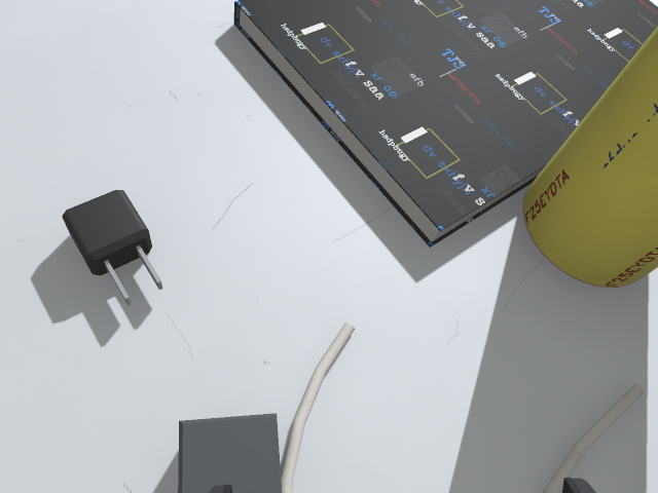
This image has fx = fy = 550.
From the hand's current position, the charger is to the left.
From the hand's current position, the block is to the left.
From the hand's current position, the book is to the right.
From the hand's current position, pixel <182, 180> is to the left.
From the hand's current position, pixel <186, 36> is to the left.
